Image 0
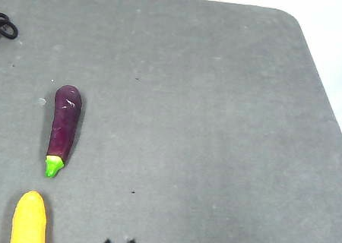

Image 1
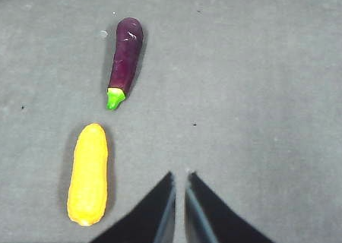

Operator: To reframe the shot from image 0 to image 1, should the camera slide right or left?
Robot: left
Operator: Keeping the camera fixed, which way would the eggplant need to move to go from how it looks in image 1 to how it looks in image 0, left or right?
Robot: left
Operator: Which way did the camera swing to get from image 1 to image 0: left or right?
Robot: right
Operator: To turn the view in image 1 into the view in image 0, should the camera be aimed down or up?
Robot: up
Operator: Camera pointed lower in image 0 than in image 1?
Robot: no
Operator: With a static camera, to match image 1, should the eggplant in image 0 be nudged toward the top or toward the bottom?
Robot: toward the top
